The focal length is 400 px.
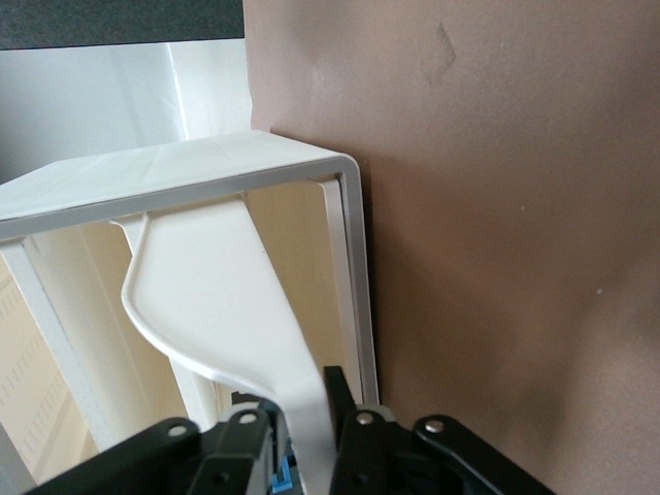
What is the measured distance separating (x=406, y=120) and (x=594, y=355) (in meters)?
0.150

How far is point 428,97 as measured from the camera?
0.202 metres

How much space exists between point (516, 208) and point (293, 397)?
0.113m

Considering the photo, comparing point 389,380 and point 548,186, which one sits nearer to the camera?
point 548,186

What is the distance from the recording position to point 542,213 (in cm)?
14.9

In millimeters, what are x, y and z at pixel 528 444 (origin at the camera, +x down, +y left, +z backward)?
(89, -90, -182)

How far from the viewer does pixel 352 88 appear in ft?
0.943

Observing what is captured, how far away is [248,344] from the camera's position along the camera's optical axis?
0.135 m

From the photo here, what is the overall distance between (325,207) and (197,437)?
0.700 feet

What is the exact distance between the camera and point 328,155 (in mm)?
276

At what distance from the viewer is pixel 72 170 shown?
0.389m

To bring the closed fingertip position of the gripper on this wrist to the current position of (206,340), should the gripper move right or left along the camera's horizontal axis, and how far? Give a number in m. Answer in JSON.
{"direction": "left", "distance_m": 0.034}

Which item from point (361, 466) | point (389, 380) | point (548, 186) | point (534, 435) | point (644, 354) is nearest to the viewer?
point (361, 466)

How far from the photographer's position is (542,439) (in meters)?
0.172

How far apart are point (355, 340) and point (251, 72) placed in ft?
1.622

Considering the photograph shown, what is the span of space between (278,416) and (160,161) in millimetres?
305

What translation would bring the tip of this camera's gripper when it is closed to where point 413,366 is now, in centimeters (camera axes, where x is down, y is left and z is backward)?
(2.0, -6.7, -12.1)

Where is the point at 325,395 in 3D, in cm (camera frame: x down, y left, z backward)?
(4.3, 0.2, -12.0)

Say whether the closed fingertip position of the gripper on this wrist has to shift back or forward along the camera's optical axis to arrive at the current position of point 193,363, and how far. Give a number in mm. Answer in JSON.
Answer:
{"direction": "back", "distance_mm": 35}

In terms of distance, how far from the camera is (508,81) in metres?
0.151

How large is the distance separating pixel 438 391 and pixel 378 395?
12.3 cm

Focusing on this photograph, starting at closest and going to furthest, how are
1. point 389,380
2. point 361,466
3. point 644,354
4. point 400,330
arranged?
1. point 361,466
2. point 644,354
3. point 400,330
4. point 389,380

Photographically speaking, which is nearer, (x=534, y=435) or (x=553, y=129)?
(x=553, y=129)

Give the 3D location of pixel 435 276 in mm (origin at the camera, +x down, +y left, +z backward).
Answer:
(14, -59, -231)

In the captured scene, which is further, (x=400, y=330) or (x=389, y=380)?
(x=389, y=380)

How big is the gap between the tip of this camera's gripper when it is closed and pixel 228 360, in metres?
0.050

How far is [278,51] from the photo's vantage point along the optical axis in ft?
1.487
